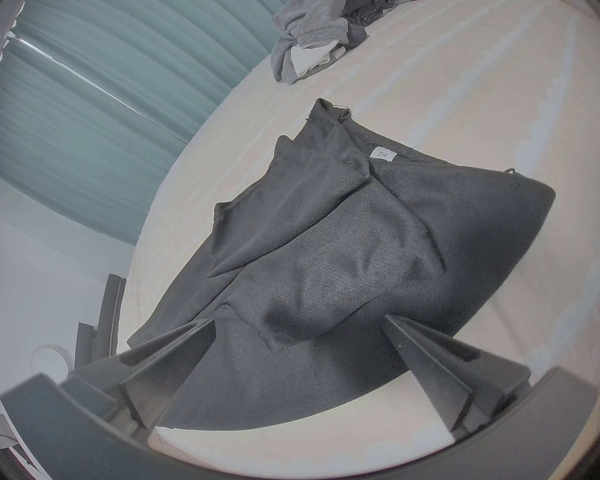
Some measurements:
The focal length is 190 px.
Tell me: the point at x=193, y=96 or the point at x=365, y=165, which is nearer the camera?
Answer: The point at x=365, y=165.
Tell me: the point at x=230, y=387 or the point at x=183, y=143, which is nearer the camera?
Answer: The point at x=230, y=387.
Tell me: the point at x=326, y=198 or the point at x=347, y=332, which is nearer the camera?
Answer: The point at x=347, y=332.
Compute the depth of the point at x=207, y=269 in camera coordinates.
Answer: 21.1 centimetres.
Calculate the distance from the point at x=347, y=332 to the point at x=365, y=165.
Answer: 10.0 centimetres.
